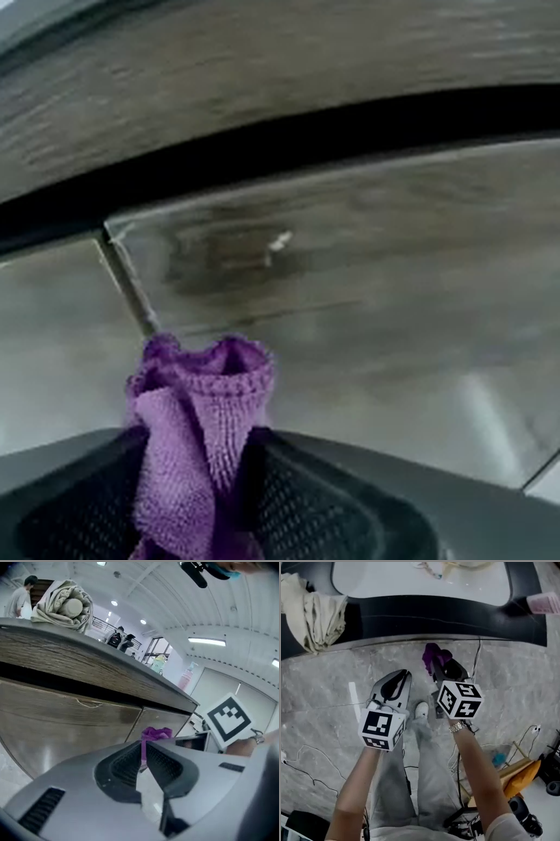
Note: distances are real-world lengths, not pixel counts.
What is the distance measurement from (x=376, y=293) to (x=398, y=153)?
0.065 m

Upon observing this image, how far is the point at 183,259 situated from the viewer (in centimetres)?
13.8

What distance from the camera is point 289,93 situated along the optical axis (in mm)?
100

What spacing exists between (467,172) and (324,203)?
0.060 metres

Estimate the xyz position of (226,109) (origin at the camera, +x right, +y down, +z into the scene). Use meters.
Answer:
(-0.016, -0.056, 0.100)

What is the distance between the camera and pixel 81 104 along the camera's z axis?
3.58 inches

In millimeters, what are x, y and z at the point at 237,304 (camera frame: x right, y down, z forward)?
(-20, 12, 155)

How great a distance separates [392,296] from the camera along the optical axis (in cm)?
16.0

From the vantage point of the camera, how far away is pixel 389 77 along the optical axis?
9.9 centimetres

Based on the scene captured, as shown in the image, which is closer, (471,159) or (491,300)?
(471,159)

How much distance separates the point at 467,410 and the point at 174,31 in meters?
0.284

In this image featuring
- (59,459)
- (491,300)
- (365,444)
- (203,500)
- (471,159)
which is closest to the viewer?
(59,459)

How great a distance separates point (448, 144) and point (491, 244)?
0.178 ft

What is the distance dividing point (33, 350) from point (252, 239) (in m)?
0.154

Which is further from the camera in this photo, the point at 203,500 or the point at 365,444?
the point at 365,444

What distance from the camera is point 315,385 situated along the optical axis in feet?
0.641

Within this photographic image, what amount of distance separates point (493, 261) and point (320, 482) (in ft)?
0.447

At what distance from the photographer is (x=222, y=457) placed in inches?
3.33

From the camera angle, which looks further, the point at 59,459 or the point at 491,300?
the point at 491,300

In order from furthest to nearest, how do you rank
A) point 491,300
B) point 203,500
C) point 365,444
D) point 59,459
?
point 365,444
point 491,300
point 203,500
point 59,459

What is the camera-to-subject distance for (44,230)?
12.5cm

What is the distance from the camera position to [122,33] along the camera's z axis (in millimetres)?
81

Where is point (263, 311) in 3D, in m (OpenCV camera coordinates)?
(-0.008, 0.015, 0.159)
